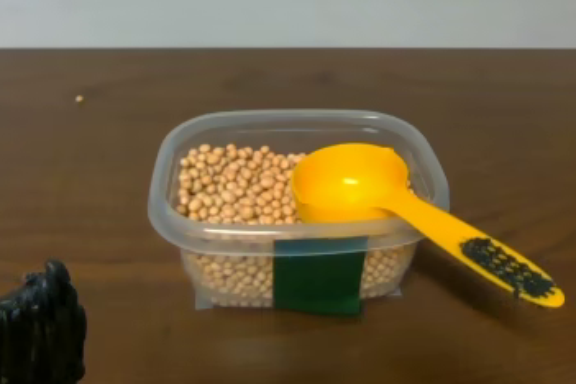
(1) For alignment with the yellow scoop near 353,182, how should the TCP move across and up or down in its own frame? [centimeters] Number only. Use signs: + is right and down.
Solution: [0.8, 7.6]
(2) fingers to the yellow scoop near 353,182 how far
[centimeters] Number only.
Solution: 19.5
